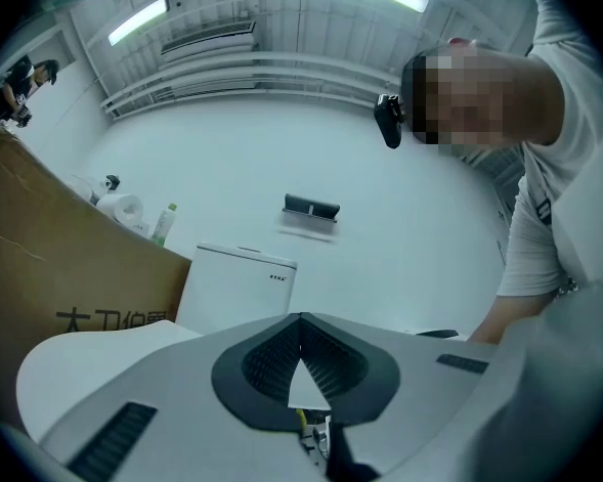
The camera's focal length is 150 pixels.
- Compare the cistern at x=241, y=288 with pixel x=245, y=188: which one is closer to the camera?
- The cistern at x=241, y=288.
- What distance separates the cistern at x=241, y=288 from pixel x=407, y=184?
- 130.7 cm.
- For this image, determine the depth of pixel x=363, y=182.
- 97.6 cm.
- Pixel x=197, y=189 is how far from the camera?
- 85.2 cm.
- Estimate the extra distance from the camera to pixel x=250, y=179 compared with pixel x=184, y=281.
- 43.5 cm.
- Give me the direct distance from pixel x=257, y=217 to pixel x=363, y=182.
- 73.6 cm.
